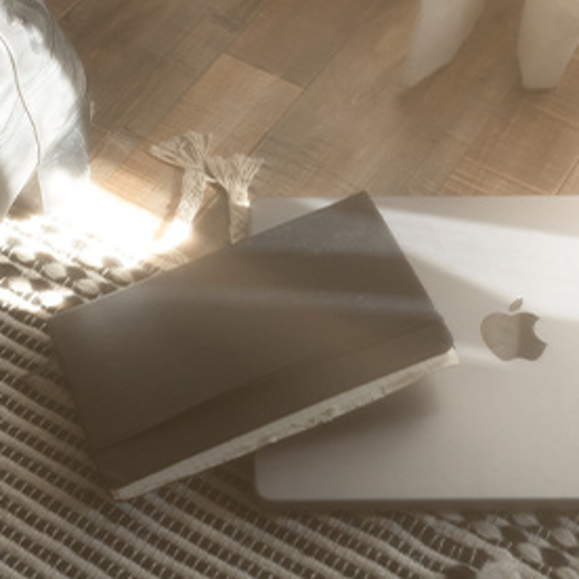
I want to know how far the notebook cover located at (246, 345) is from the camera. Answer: 100.4 cm or so.
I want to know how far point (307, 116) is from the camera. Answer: 120.2 cm or so.
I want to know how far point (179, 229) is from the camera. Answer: 114.1 cm or so.
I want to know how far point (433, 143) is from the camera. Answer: 118.4 cm or so.
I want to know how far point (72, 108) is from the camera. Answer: 111.7 cm or so.
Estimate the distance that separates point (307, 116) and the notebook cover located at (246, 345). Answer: It's about 23.5 cm.
